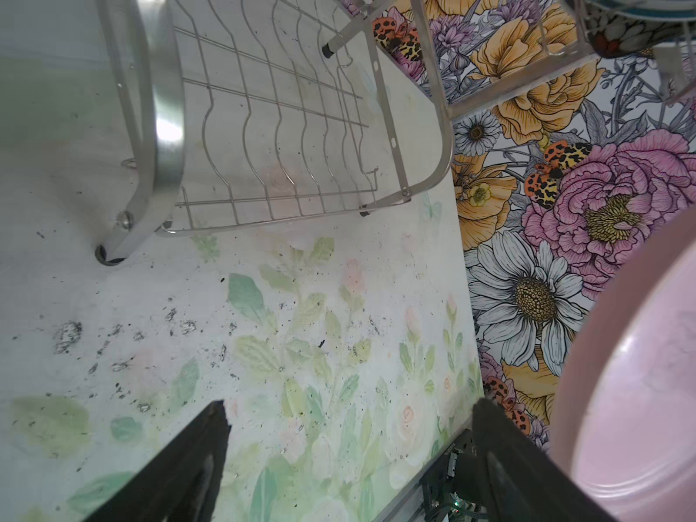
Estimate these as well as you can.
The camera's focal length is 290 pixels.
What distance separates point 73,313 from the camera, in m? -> Its depth is about 0.189 m.
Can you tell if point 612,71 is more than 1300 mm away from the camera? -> No.
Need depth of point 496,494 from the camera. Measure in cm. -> Roughly 8.4 cm from the viewpoint.
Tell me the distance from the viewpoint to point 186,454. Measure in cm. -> It's about 7.3 cm away.
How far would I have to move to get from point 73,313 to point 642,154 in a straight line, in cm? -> Looks like 91.9 cm.
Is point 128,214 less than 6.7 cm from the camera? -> No.
